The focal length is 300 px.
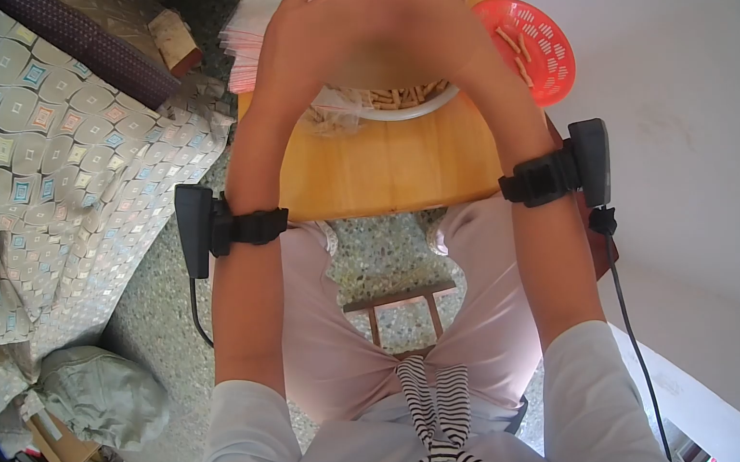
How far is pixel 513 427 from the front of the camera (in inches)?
13.69

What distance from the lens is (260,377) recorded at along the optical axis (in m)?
0.22

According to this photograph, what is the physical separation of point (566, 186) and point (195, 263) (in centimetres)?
29.6

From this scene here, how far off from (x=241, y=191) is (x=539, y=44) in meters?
0.43

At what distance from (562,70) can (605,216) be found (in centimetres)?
24.7

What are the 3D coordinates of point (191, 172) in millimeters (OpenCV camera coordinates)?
(-475, -149, 670)

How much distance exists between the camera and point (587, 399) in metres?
0.15

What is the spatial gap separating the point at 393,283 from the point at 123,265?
866 mm

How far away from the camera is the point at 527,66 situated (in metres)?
0.33

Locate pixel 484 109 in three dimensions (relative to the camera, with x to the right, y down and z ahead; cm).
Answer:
(8.8, -9.4, 20.2)

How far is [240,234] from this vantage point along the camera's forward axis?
0.705 feet

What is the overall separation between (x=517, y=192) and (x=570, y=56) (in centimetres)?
26.8

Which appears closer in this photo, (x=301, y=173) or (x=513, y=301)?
(x=513, y=301)

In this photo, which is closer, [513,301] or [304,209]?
[513,301]

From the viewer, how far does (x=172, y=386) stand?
0.95 meters

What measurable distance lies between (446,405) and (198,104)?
2.275ft

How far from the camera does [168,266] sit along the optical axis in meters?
0.87

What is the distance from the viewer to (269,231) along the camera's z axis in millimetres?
239

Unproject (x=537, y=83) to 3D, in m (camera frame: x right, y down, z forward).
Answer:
(0.234, -0.206, 0.329)

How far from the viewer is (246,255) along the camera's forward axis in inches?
8.97
